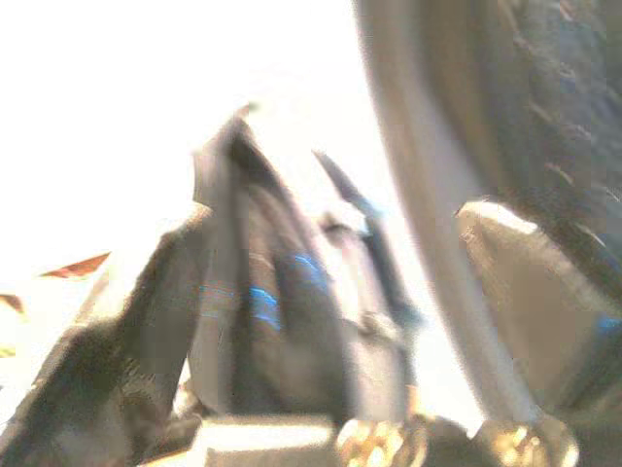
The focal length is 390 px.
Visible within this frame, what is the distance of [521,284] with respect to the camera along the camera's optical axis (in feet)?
0.262

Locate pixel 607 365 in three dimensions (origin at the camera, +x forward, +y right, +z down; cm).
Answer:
(6.2, 4.7, 2.2)

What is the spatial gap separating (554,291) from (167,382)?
2.79 inches

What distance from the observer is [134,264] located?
0.066 metres

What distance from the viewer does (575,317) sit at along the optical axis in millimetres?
66

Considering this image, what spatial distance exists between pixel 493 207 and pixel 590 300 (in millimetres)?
31

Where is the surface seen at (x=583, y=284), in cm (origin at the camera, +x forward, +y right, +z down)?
(6.5, 4.5, 0.9)

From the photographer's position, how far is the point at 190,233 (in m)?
0.082

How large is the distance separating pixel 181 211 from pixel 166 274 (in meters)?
0.018

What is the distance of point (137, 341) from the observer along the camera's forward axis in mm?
62

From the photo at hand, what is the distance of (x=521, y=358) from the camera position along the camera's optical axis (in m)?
0.081

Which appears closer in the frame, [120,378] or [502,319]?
[120,378]

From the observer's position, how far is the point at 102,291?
61 mm

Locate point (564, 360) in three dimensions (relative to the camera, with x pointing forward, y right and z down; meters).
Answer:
(0.069, 0.045, 0.023)

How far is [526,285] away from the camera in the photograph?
0.078m

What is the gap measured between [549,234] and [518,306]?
0.017 meters

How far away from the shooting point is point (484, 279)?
0.092 meters
